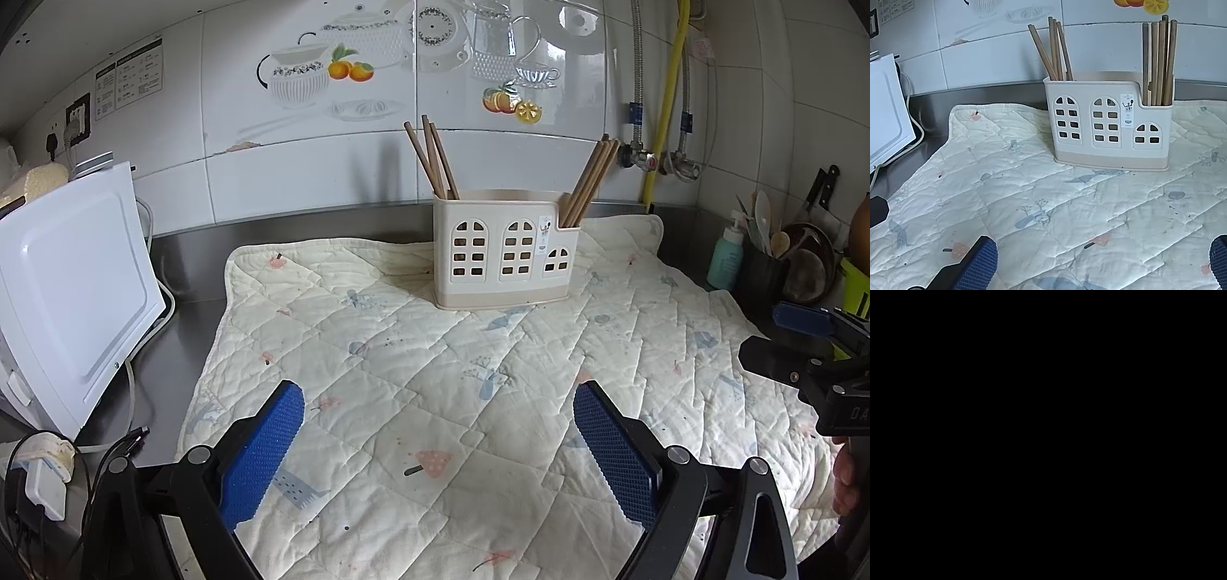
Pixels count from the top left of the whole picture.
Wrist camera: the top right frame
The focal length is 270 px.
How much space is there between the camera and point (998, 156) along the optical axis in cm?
51.5

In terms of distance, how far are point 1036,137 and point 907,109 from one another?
38.7 cm

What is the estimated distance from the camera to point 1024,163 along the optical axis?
0.47 metres

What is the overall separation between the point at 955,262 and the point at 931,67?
21.08 inches

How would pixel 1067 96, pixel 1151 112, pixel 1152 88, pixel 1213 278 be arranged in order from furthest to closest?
pixel 1067 96 > pixel 1151 112 > pixel 1152 88 > pixel 1213 278

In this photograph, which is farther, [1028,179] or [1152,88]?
[1028,179]

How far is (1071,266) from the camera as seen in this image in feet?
0.86

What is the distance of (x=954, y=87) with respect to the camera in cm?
64.9

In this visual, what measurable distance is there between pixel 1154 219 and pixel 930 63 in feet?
2.11

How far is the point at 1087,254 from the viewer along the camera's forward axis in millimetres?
271

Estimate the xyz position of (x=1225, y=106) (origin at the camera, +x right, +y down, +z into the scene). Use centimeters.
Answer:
(30.9, -7.5, 39.6)

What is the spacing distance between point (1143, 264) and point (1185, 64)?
366mm

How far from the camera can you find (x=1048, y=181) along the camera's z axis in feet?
1.35

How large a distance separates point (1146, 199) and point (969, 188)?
28.0 centimetres

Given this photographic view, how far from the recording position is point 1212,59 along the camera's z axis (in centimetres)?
40.3

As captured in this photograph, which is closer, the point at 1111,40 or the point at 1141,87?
the point at 1141,87

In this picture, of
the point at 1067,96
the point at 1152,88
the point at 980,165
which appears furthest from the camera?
the point at 980,165

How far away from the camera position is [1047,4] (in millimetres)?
474

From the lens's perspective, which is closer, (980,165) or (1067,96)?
(1067,96)

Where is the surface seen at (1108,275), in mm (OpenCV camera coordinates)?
(56, 131, 242)

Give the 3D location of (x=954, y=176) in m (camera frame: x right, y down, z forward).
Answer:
(-0.175, 0.055, 0.473)

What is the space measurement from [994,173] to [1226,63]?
46.4cm

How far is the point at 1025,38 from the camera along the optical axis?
1.718ft
